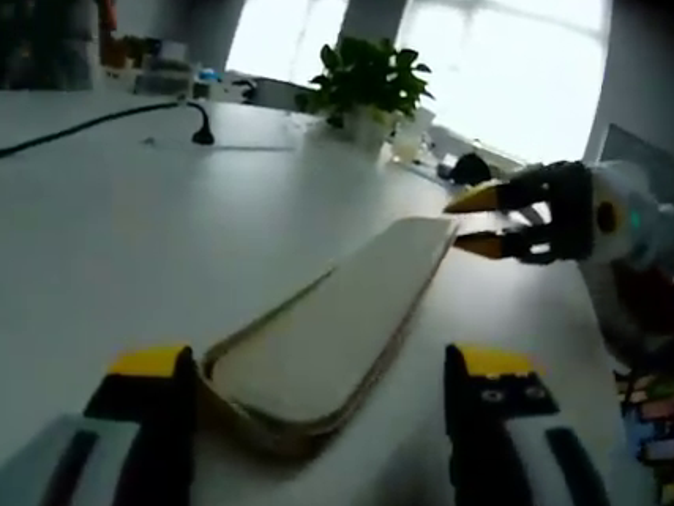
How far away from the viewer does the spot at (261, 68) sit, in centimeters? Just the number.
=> 327.6
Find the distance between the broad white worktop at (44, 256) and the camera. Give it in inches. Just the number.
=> 5.5
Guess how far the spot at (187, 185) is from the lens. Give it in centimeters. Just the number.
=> 30.8
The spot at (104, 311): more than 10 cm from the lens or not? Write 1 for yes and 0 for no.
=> 1
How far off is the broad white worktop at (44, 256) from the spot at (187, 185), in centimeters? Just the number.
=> 18.6
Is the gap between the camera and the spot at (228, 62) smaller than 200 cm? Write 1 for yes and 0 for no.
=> 0
